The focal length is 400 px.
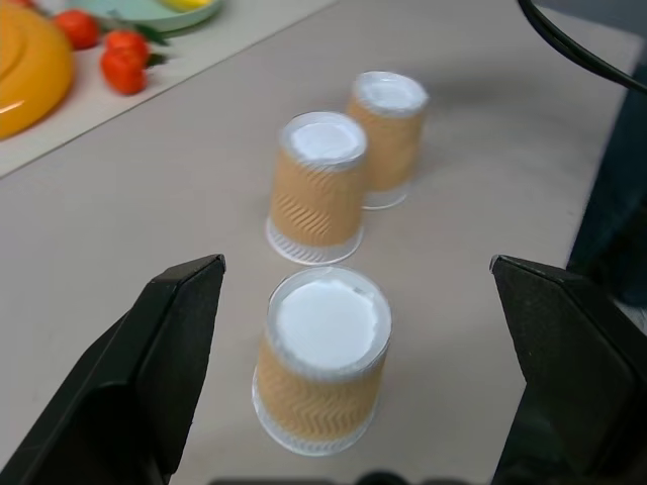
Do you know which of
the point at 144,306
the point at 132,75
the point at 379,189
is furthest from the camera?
the point at 132,75

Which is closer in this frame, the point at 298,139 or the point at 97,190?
the point at 298,139

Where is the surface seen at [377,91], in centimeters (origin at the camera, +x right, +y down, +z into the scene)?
(3.8, -10.7, 27.3)

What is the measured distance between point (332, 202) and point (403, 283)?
7.8 cm

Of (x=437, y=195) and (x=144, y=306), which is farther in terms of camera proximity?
(x=437, y=195)

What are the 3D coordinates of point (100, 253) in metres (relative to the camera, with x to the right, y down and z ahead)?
(-0.150, 0.005, 0.268)

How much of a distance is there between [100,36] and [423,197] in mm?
401

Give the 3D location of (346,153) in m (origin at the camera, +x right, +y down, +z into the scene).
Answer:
(0.014, -0.054, 0.229)

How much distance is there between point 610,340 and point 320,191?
0.605 ft

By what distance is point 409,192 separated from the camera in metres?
0.33

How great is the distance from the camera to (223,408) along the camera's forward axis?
209 mm

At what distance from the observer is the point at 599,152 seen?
1.297 ft

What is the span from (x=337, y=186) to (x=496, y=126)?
25.4cm

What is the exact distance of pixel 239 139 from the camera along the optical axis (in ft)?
1.17

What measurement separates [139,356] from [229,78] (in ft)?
1.36

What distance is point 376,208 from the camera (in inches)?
12.45

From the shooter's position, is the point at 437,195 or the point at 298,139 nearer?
the point at 298,139

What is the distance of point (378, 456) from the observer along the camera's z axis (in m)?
0.20

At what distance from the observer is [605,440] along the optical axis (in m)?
0.06

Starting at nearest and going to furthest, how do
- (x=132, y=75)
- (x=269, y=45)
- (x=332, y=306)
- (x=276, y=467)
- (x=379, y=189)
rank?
(x=332, y=306) < (x=276, y=467) < (x=379, y=189) < (x=132, y=75) < (x=269, y=45)

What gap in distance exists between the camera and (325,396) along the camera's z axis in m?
0.16

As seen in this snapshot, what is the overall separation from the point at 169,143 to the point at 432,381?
282 millimetres

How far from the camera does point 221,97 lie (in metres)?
0.40
